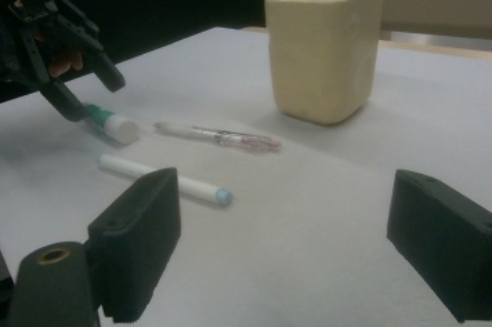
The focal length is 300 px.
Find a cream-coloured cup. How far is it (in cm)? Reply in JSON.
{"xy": [322, 31], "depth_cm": 23.5}
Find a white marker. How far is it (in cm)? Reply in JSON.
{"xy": [195, 188], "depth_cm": 23.1}
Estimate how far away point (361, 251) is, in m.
0.18
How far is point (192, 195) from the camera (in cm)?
23.5
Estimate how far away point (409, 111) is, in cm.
30.2
